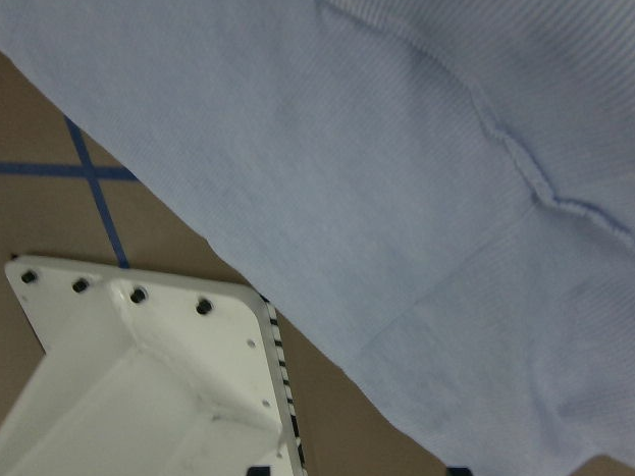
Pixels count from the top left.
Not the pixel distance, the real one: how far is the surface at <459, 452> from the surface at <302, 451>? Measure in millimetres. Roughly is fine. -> Roughly 143 mm.
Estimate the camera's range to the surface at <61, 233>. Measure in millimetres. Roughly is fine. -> Roughly 368 mm.
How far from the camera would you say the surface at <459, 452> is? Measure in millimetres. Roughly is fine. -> Roughly 295 mm.
